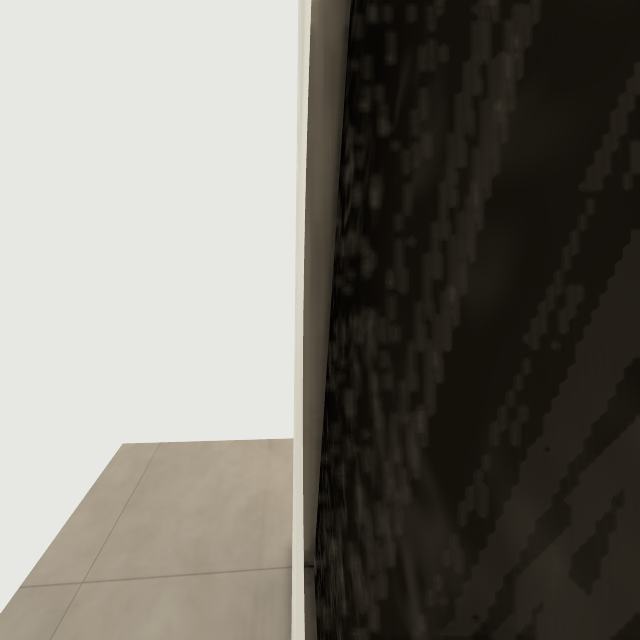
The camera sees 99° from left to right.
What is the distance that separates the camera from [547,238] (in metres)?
0.087

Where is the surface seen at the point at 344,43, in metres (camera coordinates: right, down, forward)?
(0.039, -0.442, 0.433)

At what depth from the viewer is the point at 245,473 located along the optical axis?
52.81 inches

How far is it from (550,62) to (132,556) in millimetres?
1545

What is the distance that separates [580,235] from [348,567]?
1.613 ft

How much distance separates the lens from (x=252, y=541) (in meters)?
1.075

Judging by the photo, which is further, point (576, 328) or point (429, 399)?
point (429, 399)

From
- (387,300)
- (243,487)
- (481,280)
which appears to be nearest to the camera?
(481,280)

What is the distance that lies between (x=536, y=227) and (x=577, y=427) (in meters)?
0.063

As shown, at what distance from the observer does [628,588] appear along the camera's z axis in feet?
0.214

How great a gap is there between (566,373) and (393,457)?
0.552 feet

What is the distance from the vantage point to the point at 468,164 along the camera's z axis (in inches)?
5.02

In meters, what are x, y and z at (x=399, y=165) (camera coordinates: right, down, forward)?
(0.062, -0.121, 0.213)

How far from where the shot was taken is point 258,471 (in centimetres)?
135.5

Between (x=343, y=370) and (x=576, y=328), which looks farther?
(x=343, y=370)

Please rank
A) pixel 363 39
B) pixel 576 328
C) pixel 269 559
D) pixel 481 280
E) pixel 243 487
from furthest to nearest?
pixel 243 487 → pixel 269 559 → pixel 363 39 → pixel 481 280 → pixel 576 328

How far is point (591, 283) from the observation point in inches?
2.92

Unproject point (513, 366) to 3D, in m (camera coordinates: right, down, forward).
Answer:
(0.071, 0.017, 0.100)

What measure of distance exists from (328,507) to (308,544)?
1.679ft

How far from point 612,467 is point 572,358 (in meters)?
0.028

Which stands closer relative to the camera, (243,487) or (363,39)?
(363,39)

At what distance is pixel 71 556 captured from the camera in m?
1.004

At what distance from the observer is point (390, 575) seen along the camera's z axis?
22.3 cm
